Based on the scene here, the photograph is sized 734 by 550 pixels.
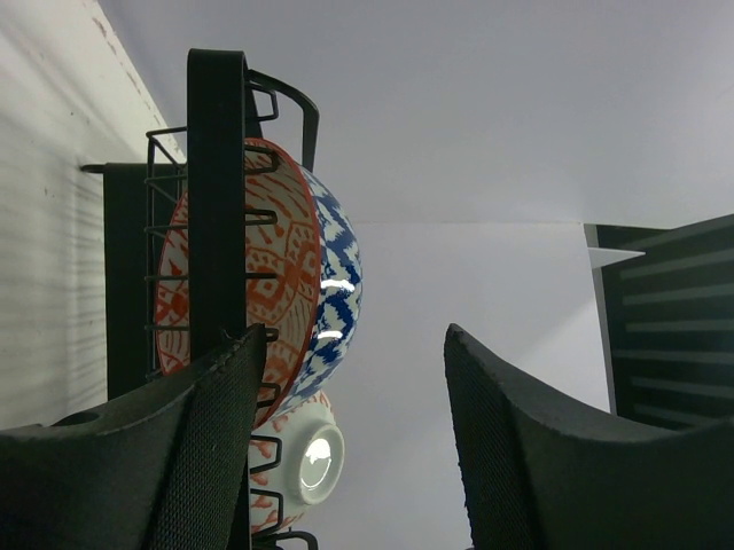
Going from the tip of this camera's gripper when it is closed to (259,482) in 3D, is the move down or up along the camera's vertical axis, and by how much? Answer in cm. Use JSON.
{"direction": "down", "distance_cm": 9.3}

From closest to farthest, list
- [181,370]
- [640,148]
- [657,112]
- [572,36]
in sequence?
1. [181,370]
2. [572,36]
3. [657,112]
4. [640,148]

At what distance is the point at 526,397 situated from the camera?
85 millimetres

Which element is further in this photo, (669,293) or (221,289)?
(669,293)

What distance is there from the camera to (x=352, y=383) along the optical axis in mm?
1049

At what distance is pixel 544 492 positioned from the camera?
2.39 inches

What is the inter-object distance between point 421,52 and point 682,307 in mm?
2515

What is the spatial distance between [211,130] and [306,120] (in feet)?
0.199

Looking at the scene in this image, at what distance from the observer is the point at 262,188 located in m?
0.165

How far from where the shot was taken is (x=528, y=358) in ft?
3.718

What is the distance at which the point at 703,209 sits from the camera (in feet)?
3.473

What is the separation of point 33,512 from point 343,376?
101.5 centimetres

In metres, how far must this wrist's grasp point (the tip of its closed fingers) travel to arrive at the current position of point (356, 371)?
0.928

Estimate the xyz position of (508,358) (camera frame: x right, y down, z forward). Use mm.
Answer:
(338, 201, 1126)

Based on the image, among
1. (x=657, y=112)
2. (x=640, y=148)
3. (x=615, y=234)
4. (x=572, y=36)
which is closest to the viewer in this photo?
(x=572, y=36)

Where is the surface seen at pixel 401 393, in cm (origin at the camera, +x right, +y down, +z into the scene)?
(6.5, 27.5, 106.9)

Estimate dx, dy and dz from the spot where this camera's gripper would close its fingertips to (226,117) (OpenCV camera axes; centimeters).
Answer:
(-4.1, -7.8, 0.0)

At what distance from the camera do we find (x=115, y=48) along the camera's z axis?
0.367 meters

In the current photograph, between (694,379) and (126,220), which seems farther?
(694,379)

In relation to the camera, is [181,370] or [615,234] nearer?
[181,370]

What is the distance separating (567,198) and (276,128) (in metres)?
0.664

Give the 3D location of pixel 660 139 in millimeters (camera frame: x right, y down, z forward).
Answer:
(430, -210, 667)

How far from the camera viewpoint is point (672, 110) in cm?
58.2

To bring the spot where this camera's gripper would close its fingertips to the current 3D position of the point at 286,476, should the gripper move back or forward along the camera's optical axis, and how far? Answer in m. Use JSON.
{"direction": "forward", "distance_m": 0.111}

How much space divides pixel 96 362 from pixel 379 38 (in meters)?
0.366

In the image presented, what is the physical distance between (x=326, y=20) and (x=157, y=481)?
0.410 metres

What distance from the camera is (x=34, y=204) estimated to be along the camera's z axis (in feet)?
0.814
